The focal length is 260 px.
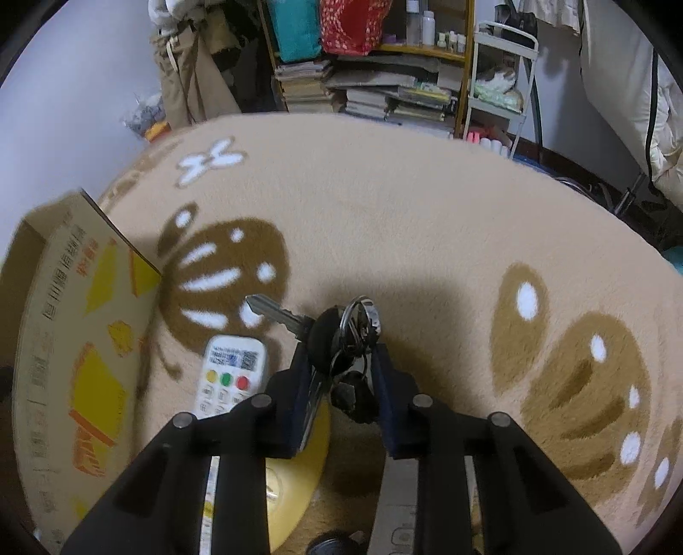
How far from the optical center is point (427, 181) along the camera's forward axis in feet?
0.687

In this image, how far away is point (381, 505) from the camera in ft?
0.299

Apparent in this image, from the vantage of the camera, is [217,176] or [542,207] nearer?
[542,207]

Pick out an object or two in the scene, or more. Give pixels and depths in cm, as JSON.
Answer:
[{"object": "butterfly carpet", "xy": [406, 213], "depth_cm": 19.2}, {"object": "white remote", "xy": [229, 376], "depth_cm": 12.4}]

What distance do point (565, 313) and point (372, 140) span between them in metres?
0.242

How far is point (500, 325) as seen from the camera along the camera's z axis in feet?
0.471

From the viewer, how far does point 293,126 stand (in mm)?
279

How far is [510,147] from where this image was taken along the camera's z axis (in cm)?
71.1

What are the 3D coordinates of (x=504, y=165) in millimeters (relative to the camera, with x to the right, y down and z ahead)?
(178, -128, 222)

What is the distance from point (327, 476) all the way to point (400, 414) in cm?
8.1

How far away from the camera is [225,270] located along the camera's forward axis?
7.03 inches

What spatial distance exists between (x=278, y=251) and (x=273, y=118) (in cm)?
24.1

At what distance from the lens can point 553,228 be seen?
6.91 inches

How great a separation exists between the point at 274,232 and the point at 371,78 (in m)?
0.842

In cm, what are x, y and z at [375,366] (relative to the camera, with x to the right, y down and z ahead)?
(1.4, 3.3, 10.0)

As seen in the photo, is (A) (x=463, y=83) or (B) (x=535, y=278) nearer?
(B) (x=535, y=278)

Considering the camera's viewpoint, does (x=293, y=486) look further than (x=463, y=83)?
No

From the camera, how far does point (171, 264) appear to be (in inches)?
7.43
